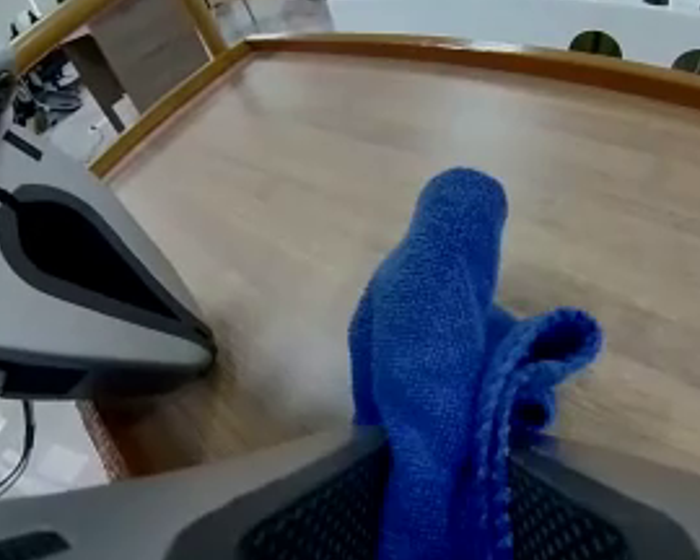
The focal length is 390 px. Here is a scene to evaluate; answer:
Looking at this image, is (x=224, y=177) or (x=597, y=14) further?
(x=597, y=14)

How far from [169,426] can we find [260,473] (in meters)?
0.101

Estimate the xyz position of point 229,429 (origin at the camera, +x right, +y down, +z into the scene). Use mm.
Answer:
(-47, 57, 151)

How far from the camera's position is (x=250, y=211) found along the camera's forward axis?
8.69 inches

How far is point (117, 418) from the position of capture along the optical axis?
0.177 metres

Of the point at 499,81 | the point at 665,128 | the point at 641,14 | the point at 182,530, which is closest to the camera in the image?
the point at 182,530

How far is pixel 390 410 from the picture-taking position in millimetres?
100

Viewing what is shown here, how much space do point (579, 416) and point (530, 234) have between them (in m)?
0.073

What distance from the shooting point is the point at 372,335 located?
0.359 feet

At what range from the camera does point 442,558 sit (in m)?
0.087

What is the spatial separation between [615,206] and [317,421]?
14.2 centimetres

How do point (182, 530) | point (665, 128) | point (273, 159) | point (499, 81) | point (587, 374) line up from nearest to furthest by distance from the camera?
point (182, 530), point (587, 374), point (665, 128), point (499, 81), point (273, 159)

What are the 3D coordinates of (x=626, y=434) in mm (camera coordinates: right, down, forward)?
(77, 48, 93)

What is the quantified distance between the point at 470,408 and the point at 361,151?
0.523 feet

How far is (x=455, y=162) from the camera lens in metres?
0.181

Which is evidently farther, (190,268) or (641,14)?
(641,14)

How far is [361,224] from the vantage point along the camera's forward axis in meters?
0.182

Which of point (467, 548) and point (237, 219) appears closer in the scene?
point (467, 548)

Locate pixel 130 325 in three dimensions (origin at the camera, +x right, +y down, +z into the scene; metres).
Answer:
(-0.076, 0.016, 0.134)

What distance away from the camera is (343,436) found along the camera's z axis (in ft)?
0.333

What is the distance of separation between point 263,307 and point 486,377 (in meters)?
0.110

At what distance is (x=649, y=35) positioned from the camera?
463 mm

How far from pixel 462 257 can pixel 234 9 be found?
4.426m
